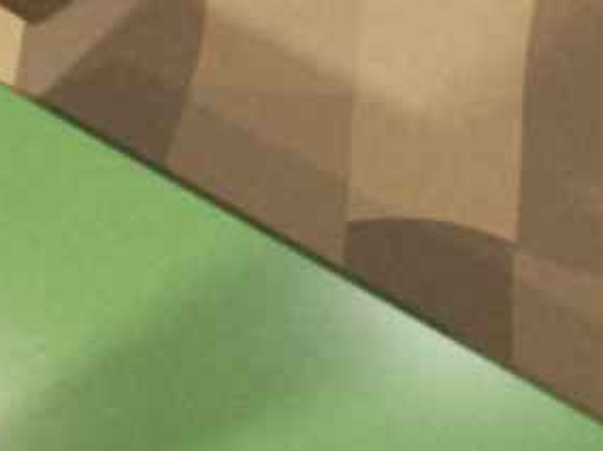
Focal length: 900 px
the surface at (550,190) depth value = 9.9cm
distance the block at (239,379) to the surface at (24,224) = 2.6cm
the block at (239,379) range from camera = 8.5cm
the surface at (192,79) z distance from camera = 10.3cm
the surface at (73,230) to the surface at (150,139) dist = 2.0cm
dist the surface at (192,79) to the surface at (550,190) = 4.2cm
depth reading for the surface at (150,139) = 10.3cm
